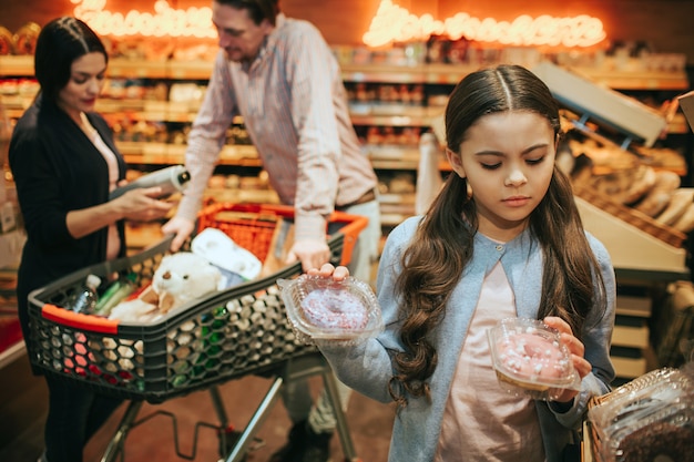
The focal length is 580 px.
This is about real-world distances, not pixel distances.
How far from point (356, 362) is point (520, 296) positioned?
35 cm

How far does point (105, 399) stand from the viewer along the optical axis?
6.77 ft

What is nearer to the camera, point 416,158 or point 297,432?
point 297,432

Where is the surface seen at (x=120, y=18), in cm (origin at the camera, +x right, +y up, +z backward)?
(-206, 193, -529)

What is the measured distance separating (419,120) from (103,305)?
134 inches

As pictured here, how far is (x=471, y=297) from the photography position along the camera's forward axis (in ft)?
3.80

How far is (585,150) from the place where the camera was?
3.72m

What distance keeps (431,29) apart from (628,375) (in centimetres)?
337

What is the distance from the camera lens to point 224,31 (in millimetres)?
1941

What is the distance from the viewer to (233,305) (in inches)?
61.8

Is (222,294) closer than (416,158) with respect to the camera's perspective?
Yes

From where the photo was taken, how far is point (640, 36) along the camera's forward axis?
4793 millimetres

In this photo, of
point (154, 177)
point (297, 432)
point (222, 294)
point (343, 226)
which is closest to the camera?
point (222, 294)

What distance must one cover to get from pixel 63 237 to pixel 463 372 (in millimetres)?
1286

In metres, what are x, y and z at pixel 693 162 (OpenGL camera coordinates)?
(2.50, 0.50, -4.20)

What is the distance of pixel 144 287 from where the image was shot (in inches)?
73.1

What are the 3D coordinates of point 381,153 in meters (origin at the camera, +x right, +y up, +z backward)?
(0.29, 0.64, -4.78)

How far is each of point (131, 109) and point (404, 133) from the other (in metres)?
2.34

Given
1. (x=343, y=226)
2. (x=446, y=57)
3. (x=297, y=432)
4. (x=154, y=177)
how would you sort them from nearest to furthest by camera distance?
1. (x=154, y=177)
2. (x=343, y=226)
3. (x=297, y=432)
4. (x=446, y=57)

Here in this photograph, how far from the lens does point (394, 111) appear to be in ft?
15.5

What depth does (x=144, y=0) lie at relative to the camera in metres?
5.38

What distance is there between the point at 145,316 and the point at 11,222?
116 centimetres

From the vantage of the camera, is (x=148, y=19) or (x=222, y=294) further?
(x=148, y=19)
